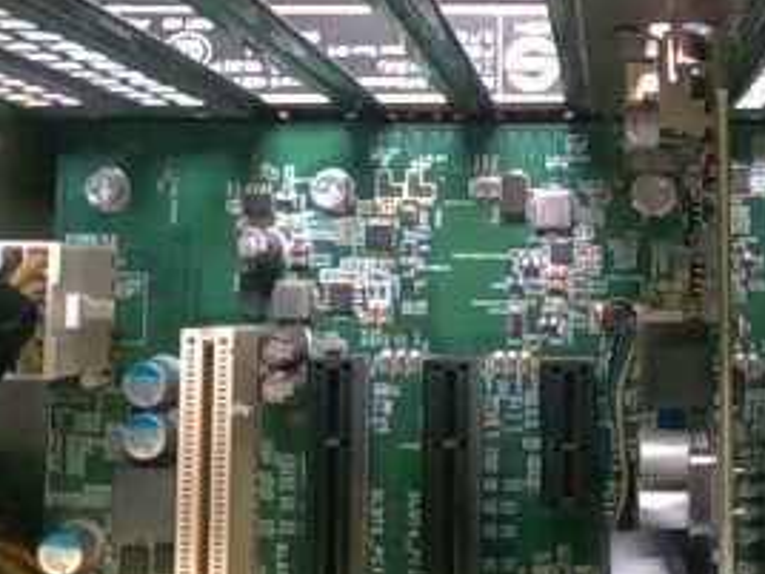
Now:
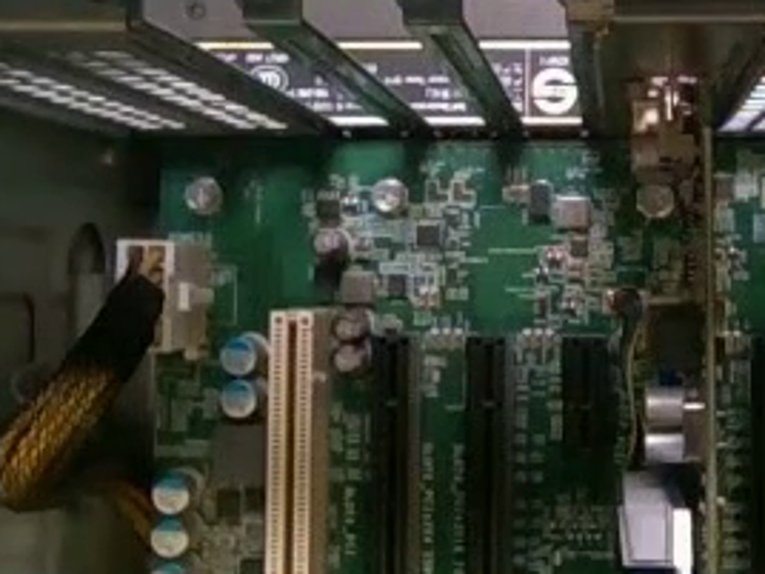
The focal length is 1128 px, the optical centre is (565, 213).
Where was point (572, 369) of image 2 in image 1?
[552, 400]
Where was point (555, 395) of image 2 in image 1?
[532, 431]
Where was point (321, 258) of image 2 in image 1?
[247, 264]
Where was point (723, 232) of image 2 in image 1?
[737, 234]
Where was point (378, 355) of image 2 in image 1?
[315, 382]
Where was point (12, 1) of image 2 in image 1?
out of view
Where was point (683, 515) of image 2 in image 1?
out of view
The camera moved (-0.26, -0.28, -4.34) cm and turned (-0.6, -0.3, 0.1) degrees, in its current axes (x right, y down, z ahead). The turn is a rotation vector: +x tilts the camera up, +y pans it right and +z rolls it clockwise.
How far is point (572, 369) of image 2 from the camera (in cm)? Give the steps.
Same point in image 1: (552, 400)
Lens distortion: small
With the camera's turn undone = (552, 400) rotated by (0.6, 0.3, -0.1) degrees = (558, 388)
Parallax in y = 388 − 369 = 19 px
Pixels from centre = 388 − 213 = 175 px
Depth = (focal length × move down − pixels from centre × move ahead) / parallax = (1128 × (-0.28) − 175 × (-4.34)) / 19 = (-315.84 − (-759.5)) / 19 = 443.66 / 19 = 23.4 cm
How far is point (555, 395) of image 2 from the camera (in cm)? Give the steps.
Same point in image 1: (532, 431)
Lens distortion: small
With the camera's turn undone = (532, 431) rotated by (0.6, 0.3, -0.1) degrees = (538, 419)
Parallax in y = 419 − 395 = 24 px
Pixels from centre = 419 − 213 = 206 px
Depth = (focal length × move down − pixels from centre × move ahead) / parallax = (1128 × (-0.28) − 206 × (-4.34)) / 24 = (-315.84 − (-894.04)) / 24 = 578.2 / 24 = 24.1 cm
